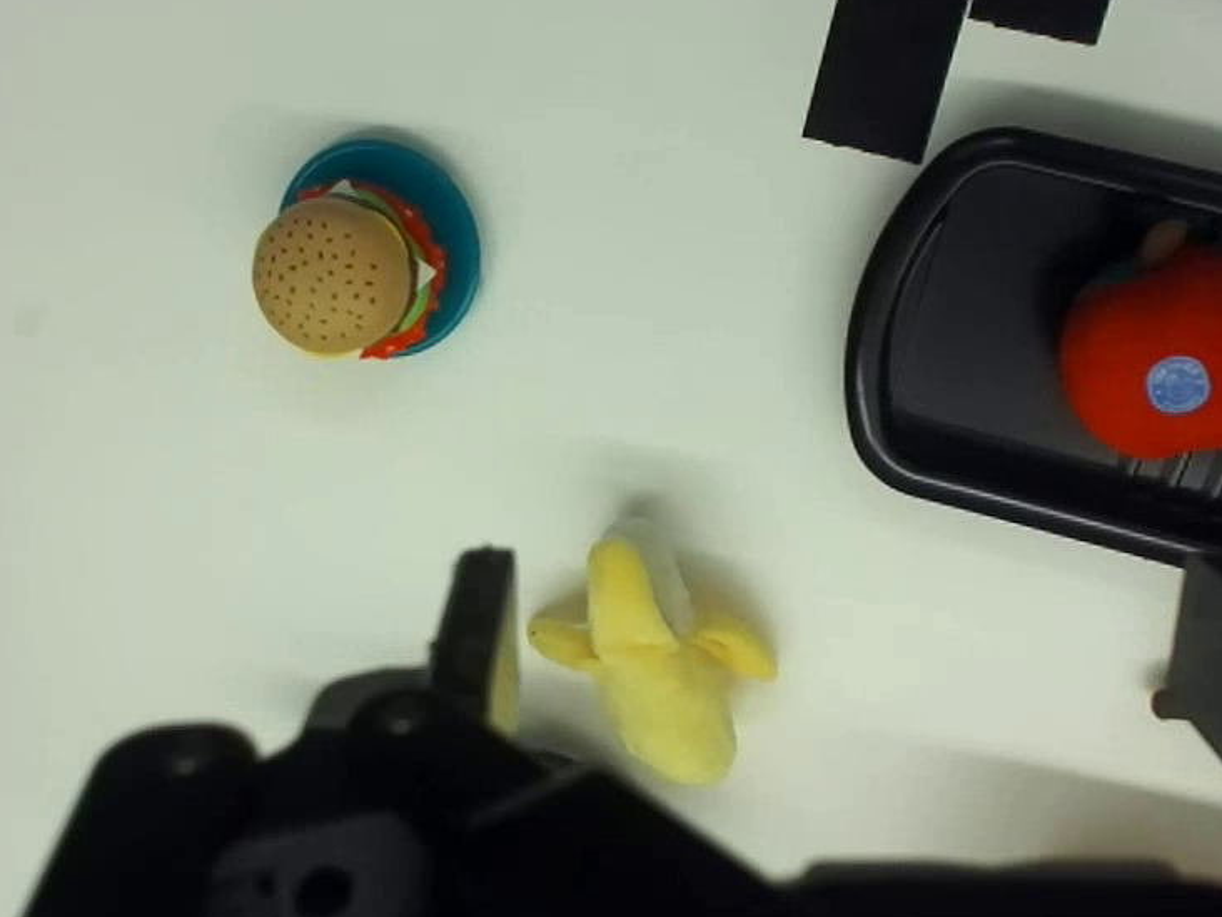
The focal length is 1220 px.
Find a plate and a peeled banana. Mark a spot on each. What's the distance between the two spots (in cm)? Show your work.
Plate: pixel (459, 248), depth ≈ 55.4 cm
Peeled banana: pixel (666, 680), depth ≈ 53.2 cm
Offset in the image plane ≈ 21.2 cm
Depth offset = 55.4 - 53.2 = 2.2 cm
Total distance = sqrt(offset in the image plane^2 + depth offset^2) = sqrt(21.2^2 + 2.2^2) = 21.3 cm
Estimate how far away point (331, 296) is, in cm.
51.9
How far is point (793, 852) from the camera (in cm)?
60.7
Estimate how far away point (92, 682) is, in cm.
69.1
